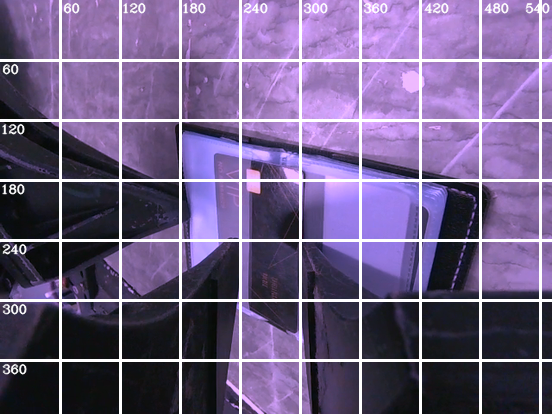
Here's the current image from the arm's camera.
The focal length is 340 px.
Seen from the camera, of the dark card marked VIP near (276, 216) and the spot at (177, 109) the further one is the spot at (177, 109).
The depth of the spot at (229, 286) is 4.3 in.
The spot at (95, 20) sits 8.6 in from the camera.
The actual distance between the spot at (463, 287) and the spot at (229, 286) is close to 3.2 in.
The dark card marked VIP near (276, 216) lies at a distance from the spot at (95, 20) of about 7.2 in.
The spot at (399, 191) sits 4.7 in from the camera.
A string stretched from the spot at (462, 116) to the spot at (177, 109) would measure 5.8 in.
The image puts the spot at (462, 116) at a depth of 4.2 in.
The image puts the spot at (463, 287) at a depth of 4.7 in.
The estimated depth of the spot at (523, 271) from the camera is 4.3 in.
